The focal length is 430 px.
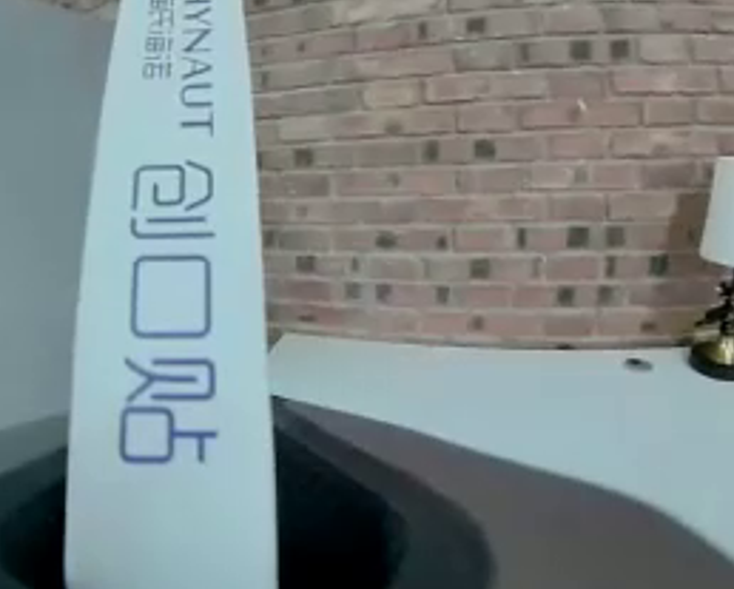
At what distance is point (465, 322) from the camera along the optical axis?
3.184 feet

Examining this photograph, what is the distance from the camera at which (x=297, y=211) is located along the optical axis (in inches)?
36.41

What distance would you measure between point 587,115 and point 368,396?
66.9 centimetres

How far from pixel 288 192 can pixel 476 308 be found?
467mm

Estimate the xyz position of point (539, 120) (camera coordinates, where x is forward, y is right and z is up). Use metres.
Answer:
(0.818, 0.350, 0.315)

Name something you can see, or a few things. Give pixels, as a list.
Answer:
- box (177, 294)

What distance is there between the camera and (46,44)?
0.55 metres

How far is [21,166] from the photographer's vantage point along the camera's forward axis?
21.96 inches

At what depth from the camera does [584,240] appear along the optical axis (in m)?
0.89

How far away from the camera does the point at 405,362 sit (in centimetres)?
93.7

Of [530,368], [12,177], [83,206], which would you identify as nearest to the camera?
[12,177]

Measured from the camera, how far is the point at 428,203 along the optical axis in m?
0.89

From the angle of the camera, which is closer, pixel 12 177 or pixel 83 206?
pixel 12 177

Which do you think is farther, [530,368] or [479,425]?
[530,368]

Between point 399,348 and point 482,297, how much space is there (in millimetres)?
203

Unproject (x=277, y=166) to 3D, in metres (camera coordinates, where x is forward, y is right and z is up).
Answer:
(0.893, -0.186, 0.273)

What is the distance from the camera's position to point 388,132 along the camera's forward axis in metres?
0.85

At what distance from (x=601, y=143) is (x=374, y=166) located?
17.94 inches
